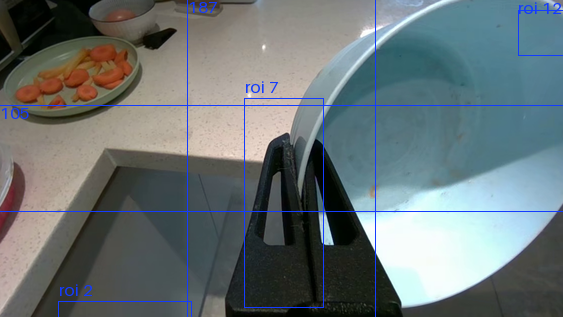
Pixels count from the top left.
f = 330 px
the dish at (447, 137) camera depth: 210 millimetres
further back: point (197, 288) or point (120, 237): Point (197, 288)
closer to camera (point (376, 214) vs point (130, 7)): Point (376, 214)
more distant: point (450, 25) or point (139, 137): Point (139, 137)
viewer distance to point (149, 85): 501 millimetres
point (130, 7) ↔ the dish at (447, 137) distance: 596 millimetres
